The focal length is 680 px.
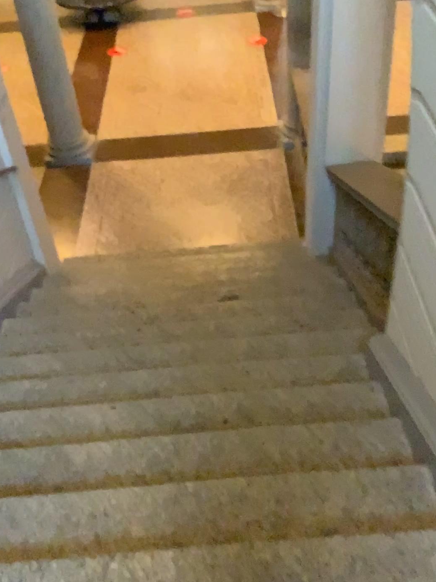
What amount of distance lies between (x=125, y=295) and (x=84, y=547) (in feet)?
9.29

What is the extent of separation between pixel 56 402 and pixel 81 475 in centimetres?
72

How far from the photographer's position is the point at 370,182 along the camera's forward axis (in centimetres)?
409

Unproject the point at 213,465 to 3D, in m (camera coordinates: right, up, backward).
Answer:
(-0.02, -0.67, -2.58)

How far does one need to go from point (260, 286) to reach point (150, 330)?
1071 millimetres

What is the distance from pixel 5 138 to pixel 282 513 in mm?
3383

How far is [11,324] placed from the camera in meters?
4.44

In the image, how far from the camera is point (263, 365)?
350 centimetres

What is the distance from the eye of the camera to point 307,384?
10.6ft

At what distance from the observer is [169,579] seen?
6.38ft

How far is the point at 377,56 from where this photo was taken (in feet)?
14.7

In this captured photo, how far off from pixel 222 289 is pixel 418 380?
92.4 inches

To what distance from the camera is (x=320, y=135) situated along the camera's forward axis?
188 inches

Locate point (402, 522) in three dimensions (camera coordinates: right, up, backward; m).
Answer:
(0.59, -0.74, -2.11)

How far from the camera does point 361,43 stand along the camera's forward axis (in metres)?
4.37

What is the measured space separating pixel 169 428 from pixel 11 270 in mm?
2237

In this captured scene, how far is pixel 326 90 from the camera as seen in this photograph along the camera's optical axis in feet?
15.0

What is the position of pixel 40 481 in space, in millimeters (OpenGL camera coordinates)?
(-681, -730, -2573)
